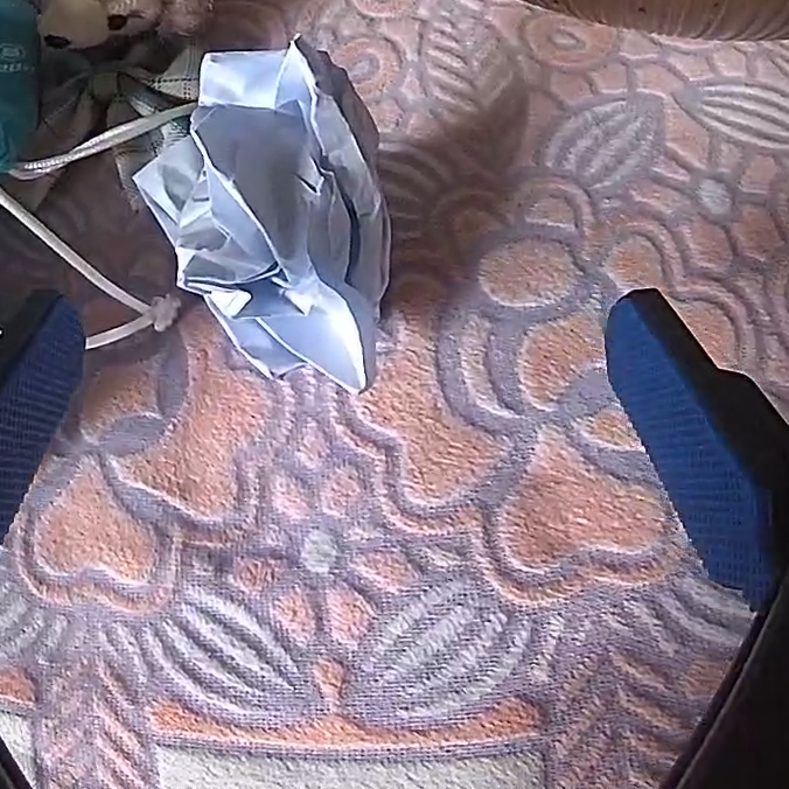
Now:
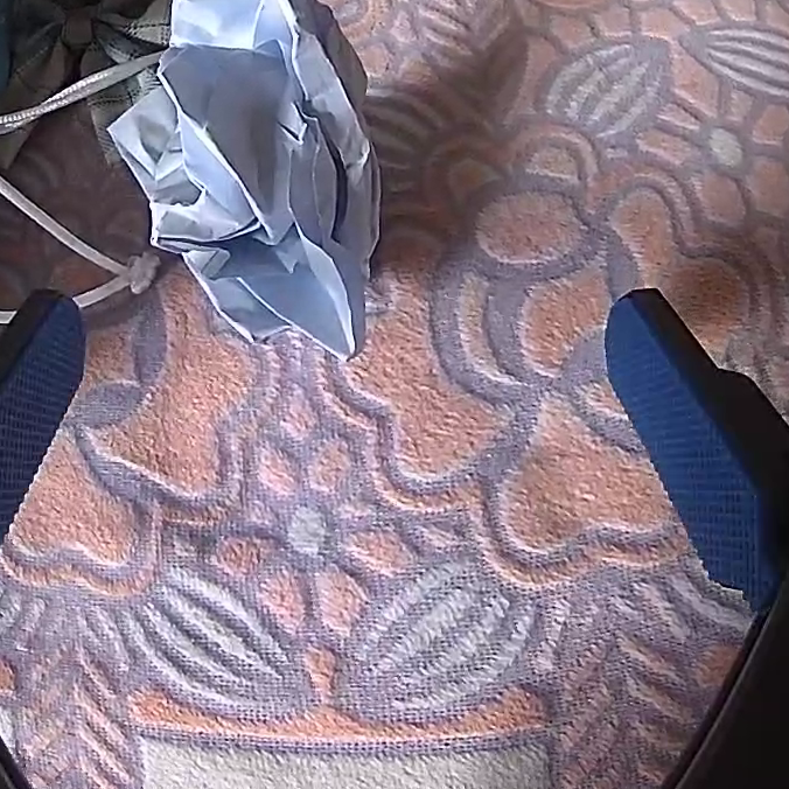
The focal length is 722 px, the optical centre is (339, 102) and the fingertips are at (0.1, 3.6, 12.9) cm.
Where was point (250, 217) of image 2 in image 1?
[271, 262]
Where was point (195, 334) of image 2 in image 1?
[215, 370]
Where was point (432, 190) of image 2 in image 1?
[438, 238]
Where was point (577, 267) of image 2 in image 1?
[573, 310]
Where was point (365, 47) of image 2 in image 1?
[377, 103]
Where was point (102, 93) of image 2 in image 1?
[127, 144]
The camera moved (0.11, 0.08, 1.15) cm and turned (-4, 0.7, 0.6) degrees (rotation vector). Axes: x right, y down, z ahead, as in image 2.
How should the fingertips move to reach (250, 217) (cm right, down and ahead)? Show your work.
Match in image 1: (271, 262)
Lens distortion: small
With the camera's turn undone = (271, 262) rotated by (4, -0.7, -0.6) degrees = (264, 211)
Shift in x = 264 - 250 = 14 px
Pixels from centre = 264 - 339 = -75 px
Depth = (focal length · move right - pixels from centre · move ahead) / shift = (722 · 0.11 - (-75) · 1.15) / 14 = (79.42 - (-86.25)) / 14 = 165.67 / 14 = 11.8 cm
Right of the camera = (x - centre x) · depth / focal length = (250 - 339) · 11.8 / 722 = -1.5 cm
Down from the camera = (y - centre y) · depth / focal length = (217 - 102) · 11.8 / 722 = 1.9 cm
Offset = (right, down, depth) - fingertips = (-1.5, 1.9, 11.8) - (0.1, 3.6, 12.9) = (-1.6, -1.7, -1.1) cm
If I closed now, would that point be between the fingertips? no
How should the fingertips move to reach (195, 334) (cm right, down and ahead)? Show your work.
Match in image 1: (215, 370)
Lens distortion: too large to triangulate
Depth by eye ≈ 14.3 cm
Right of the camera ≈ -3.0 cm
Down from the camera ≈ 4.8 cm
Offset = (right, down, depth) - fingertips = (-3.0, 4.8, 14.3) - (0.1, 3.6, 12.9) = (-3.1, 1.2, 1.4) cm
If I closed now, would that point be between the fingertips? maybe
